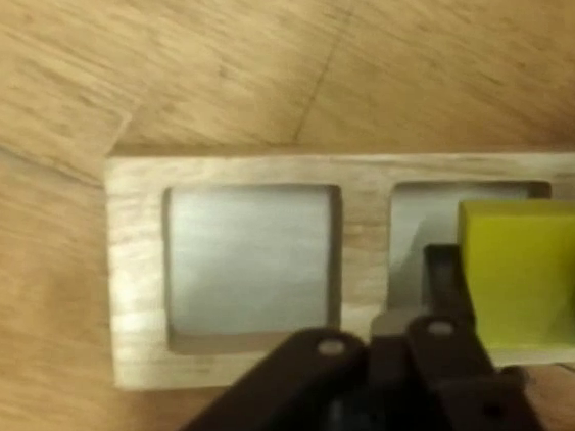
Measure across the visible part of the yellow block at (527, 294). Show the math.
Physical span ≈ 3.2 cm
Edges: (526, 200), (529, 345)
Span in pixels = √((529 − 526)² + (345 − 200)²) = 145 px
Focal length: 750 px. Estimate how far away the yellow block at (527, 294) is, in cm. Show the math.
Distance from the camera = focal length × physical span / span in pixels = 750 × 3.2 / 145 = 16.6 cm
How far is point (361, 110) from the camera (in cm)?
17.7
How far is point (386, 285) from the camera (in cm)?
17.6
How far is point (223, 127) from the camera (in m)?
0.172
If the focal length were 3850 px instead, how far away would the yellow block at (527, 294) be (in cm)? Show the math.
Distance from the camera = focal length × physical span / span in pixels = 3850 × 3.2 / 145 = 85.0 cm
